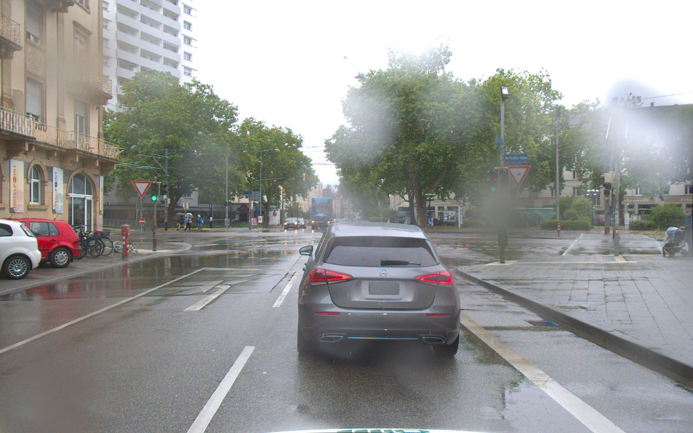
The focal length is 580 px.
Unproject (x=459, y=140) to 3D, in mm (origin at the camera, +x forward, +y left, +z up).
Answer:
(60830, -11227, 7191)

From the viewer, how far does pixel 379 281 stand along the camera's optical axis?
5.83m

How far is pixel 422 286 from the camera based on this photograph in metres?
5.84

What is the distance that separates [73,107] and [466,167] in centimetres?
3916

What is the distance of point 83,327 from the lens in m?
8.38

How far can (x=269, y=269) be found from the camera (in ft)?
18.9

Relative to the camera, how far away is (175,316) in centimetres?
917

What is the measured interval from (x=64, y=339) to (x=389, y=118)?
54.4 m

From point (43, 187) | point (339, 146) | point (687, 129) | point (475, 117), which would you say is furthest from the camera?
point (339, 146)

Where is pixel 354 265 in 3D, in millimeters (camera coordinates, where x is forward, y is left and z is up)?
(5841, -23, -503)

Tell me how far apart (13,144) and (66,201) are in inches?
235

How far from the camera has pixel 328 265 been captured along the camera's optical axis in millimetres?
5835

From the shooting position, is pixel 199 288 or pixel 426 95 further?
pixel 426 95

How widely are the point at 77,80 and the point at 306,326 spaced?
30316mm

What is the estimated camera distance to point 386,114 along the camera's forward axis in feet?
199

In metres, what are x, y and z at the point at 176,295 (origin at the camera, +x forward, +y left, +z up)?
(11.59, 3.50, -1.56)

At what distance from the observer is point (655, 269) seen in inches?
594

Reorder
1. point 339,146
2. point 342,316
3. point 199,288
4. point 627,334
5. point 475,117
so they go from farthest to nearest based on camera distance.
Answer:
point 339,146, point 475,117, point 199,288, point 627,334, point 342,316

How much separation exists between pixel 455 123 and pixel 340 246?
2292 inches

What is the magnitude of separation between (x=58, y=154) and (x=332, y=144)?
37804mm

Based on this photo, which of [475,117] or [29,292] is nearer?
[29,292]

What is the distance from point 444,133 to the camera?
58.8 metres

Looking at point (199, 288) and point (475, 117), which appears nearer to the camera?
point (199, 288)
